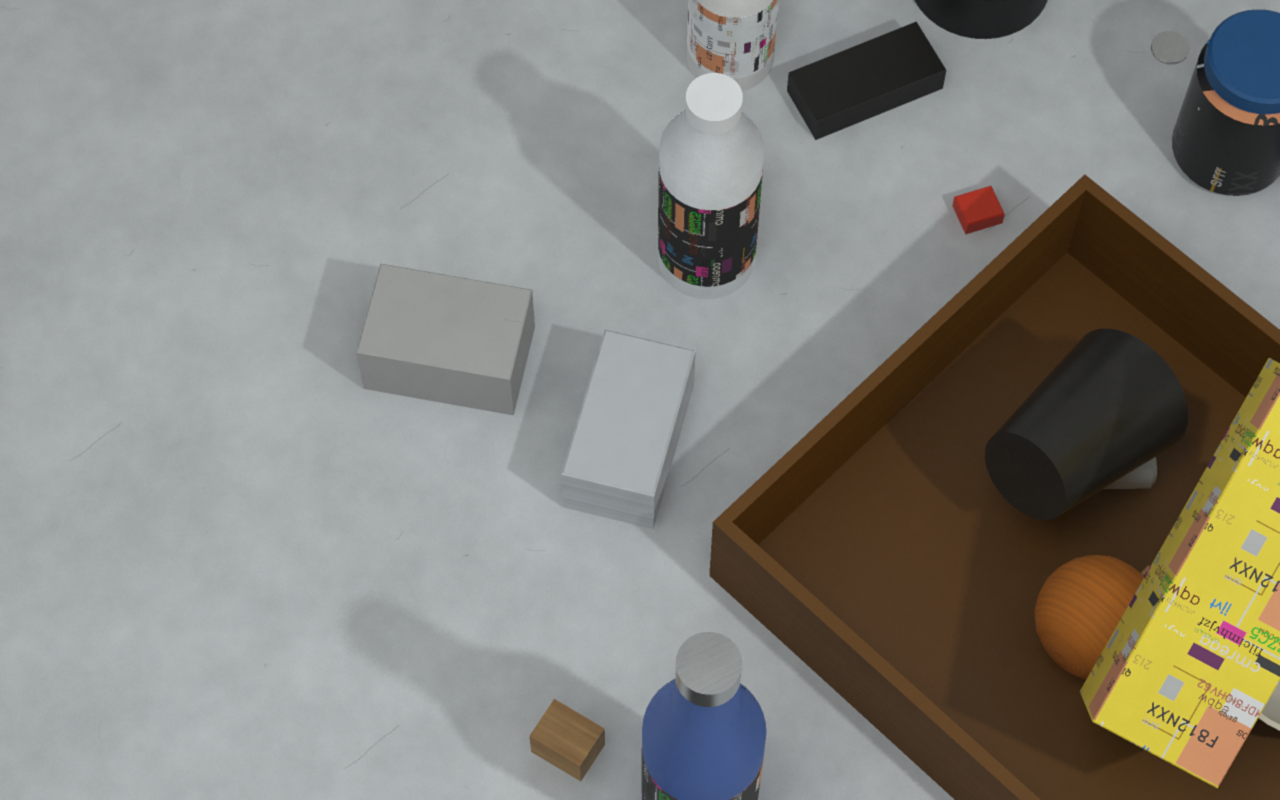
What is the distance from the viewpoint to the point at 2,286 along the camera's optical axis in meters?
1.530

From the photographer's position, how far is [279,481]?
4.840 feet

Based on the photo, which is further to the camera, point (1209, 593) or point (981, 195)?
point (981, 195)

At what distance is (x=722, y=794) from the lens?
126.3 centimetres

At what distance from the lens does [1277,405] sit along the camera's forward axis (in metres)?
1.268

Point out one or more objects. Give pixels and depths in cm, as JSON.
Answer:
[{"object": "bottle", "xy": [709, 191], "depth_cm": 141.8}]

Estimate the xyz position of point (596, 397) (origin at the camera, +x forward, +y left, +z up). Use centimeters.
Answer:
(144.7, 2.4, 0.1)

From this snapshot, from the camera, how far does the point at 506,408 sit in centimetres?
148.6

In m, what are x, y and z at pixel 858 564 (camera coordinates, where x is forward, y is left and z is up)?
(1.450, -0.121, -0.091)

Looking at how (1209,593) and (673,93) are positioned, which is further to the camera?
(673,93)

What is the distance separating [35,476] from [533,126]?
359 millimetres

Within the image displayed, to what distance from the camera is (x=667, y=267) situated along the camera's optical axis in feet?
4.975

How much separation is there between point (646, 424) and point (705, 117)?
0.175 metres

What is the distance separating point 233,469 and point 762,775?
34.4cm

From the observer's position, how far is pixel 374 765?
1402mm

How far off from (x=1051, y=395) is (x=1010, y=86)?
0.904ft

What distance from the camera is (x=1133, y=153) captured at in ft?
5.151

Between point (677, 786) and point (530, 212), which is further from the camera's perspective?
point (530, 212)
